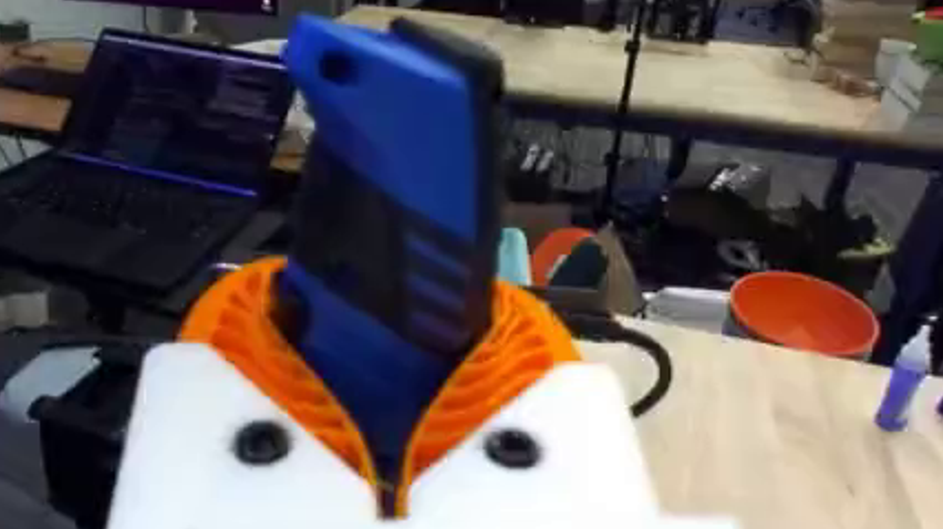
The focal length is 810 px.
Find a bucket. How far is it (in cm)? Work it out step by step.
Pixel: (793, 313)
Edges: (732, 298), (877, 327)
Size in the image = sqrt((877 - 732)^2 + (327 - 298)^2) = 148 px
Real size: about 16.5 cm
Depth = focal length * real size / size in the image = 810 * 16.5 / 148 = 90.3 cm
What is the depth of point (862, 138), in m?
1.743
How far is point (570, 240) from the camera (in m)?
1.047
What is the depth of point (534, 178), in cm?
226.0
